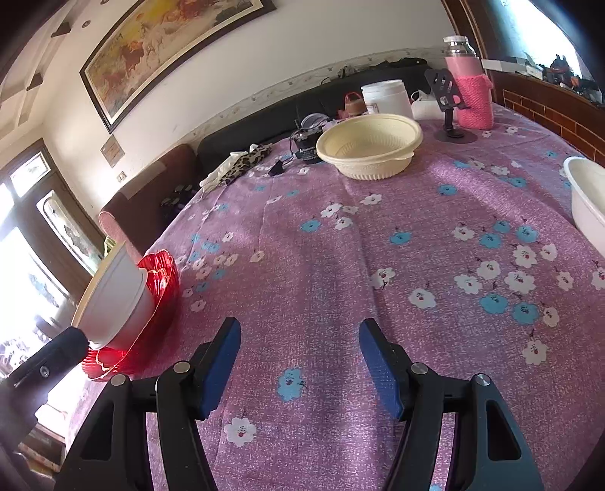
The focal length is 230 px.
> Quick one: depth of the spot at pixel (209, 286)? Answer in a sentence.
It's about 25.8 centimetres away.
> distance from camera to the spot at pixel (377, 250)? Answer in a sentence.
It's 19.5 centimetres away.
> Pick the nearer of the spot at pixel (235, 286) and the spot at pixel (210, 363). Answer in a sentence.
The closer one is the spot at pixel (210, 363).
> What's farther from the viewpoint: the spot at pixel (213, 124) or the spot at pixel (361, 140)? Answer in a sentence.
It's the spot at pixel (213, 124).
